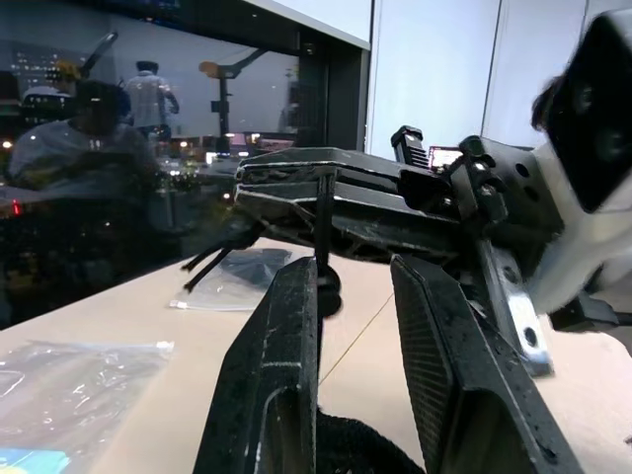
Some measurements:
Of the spot at (217, 316) and the spot at (545, 309), is the latter farther from the camera? Yes or no?
no
Next, the distance between the spot at (607, 307) and the spot at (545, 309). Give it in centimeters.
2.5 centimetres
Is the spot at (477, 272) less than 30 centimetres away from where the picture was taken? Yes or no?
yes
